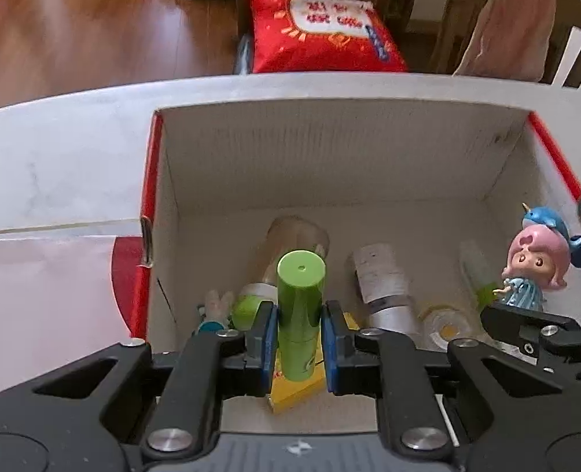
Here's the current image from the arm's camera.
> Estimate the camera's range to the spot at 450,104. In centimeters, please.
28.8 centimeters.
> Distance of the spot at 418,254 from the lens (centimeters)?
33.8 centimeters.
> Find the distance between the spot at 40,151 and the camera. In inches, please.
15.1 inches.
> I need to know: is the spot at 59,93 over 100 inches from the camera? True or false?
False.
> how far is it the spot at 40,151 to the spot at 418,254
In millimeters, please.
374 millimeters.
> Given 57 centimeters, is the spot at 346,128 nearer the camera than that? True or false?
True.
